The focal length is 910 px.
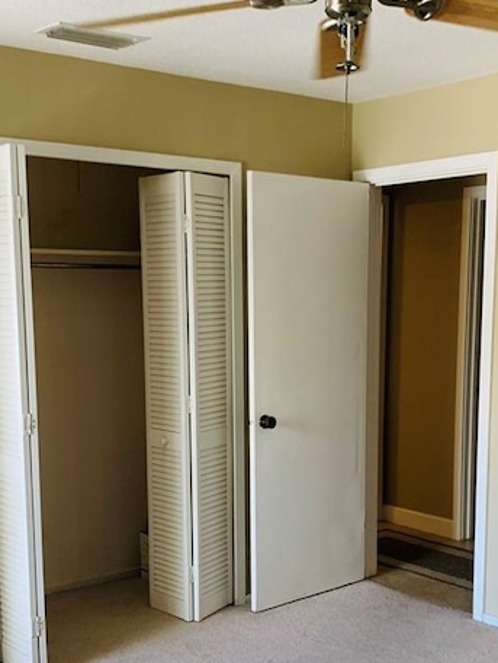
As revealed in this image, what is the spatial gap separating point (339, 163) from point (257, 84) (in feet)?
2.03

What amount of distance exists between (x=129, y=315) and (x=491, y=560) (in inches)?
85.2

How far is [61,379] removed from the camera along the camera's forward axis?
14.7ft

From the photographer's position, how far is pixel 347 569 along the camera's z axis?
4462mm

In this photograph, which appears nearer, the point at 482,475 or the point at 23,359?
the point at 23,359

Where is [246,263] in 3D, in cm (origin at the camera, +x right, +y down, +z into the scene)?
(-1, -30, 420)

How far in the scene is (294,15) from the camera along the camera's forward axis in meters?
3.08

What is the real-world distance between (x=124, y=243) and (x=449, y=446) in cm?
231

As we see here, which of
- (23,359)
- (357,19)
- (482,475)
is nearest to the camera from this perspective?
(357,19)

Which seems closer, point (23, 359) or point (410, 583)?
point (23, 359)

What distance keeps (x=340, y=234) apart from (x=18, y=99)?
1561 mm

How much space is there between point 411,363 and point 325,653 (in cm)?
243

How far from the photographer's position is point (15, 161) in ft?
10.9

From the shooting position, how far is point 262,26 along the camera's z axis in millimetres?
3225

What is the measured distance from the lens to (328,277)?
4.29 metres

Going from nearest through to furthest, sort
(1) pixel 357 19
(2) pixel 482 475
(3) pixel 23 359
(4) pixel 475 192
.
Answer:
(1) pixel 357 19 < (3) pixel 23 359 < (2) pixel 482 475 < (4) pixel 475 192

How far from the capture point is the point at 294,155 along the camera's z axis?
4.47 metres

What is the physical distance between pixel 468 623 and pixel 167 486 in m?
1.51

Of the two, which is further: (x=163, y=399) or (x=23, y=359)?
(x=163, y=399)

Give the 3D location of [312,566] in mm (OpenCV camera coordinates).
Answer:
(310, 1141, 4302)

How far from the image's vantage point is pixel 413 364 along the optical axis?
566cm

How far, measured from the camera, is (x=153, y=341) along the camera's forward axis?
4.14 metres

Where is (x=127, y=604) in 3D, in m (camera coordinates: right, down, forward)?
(-0.59, 1.31, 4.26)
